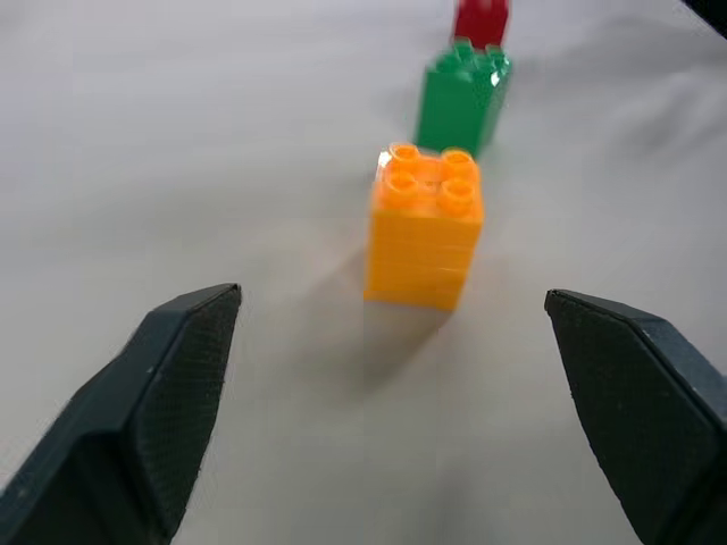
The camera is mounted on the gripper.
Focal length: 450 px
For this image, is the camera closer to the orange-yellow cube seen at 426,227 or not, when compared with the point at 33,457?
no
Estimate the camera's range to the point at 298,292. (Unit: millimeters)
The point at 298,292 has a depth from the camera of 151 millimeters.
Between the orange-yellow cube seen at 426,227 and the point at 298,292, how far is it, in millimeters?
The 3D distance between the point at 298,292 and the orange-yellow cube seen at 426,227 comes to 50 millimeters.
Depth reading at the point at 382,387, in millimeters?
The camera depth at the point at 382,387 is 125 millimeters.
